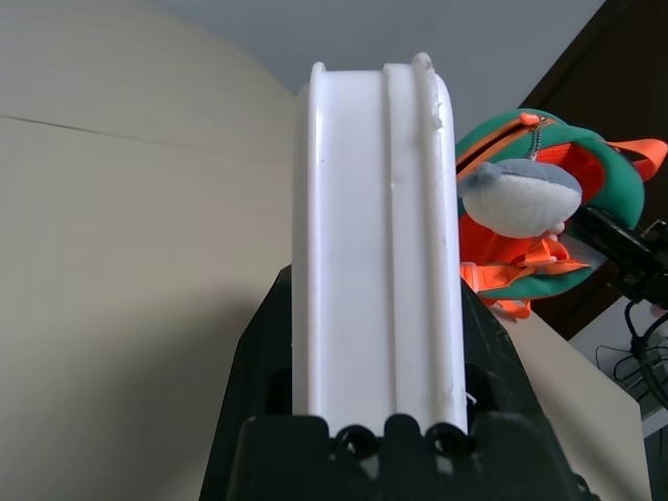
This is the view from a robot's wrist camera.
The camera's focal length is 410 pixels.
If I'm looking through this camera, how far away is point [190, 418]?
[A] 20 centimeters
[B] 11 centimeters
[C] 6 centimeters
A
From where this photo was taken, how far away is point [78, 377]?
[A] 82 centimeters
[B] 39 centimeters
[C] 18 centimeters
C
What depth would a depth sensor at the camera report for point [408, 209]?
[A] 8 centimeters
[B] 17 centimeters
A
From the camera, how far is point [313, 296]?
[A] 12 centimeters
[B] 7 centimeters
[C] 4 centimeters
B
